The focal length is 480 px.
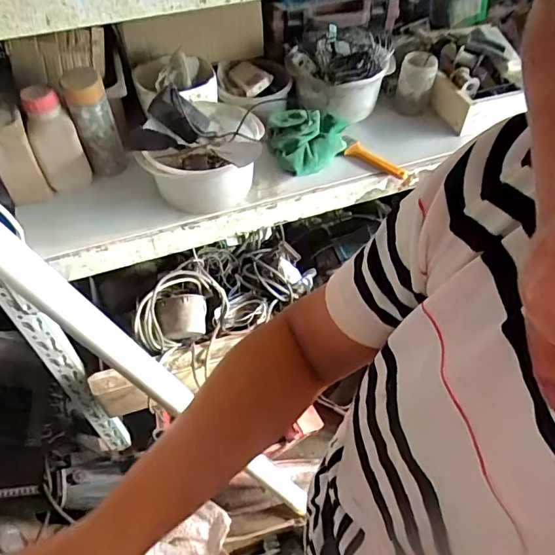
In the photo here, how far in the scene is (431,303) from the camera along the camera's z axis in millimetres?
269

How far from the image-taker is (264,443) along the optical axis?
1.252ft

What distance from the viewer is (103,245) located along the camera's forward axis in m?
0.720

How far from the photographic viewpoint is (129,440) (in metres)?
1.210

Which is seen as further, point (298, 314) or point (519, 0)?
point (519, 0)

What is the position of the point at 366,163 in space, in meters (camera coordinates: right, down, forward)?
(0.156, -0.198, 0.839)

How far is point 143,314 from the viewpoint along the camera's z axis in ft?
2.903

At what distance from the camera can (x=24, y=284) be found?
0.595 m

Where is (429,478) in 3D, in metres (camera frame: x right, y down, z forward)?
(0.083, 0.110, 0.264)

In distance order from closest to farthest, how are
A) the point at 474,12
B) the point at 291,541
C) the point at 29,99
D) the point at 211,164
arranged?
the point at 29,99, the point at 211,164, the point at 474,12, the point at 291,541

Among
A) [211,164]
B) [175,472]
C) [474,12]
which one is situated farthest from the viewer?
[474,12]

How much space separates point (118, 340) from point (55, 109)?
0.351 m

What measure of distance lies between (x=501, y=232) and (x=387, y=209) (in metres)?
0.895

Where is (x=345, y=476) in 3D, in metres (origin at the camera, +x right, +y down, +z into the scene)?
(0.058, 0.170, 0.411)

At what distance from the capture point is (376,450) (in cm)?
30.6

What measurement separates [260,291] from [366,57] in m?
0.500

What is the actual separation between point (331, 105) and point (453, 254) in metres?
0.663

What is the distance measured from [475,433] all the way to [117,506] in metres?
0.214

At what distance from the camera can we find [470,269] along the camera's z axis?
0.250 meters

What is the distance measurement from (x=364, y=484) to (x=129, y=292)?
2.604 feet

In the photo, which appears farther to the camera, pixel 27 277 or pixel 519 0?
pixel 519 0

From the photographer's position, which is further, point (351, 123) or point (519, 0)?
point (519, 0)

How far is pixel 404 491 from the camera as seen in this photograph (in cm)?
28.2
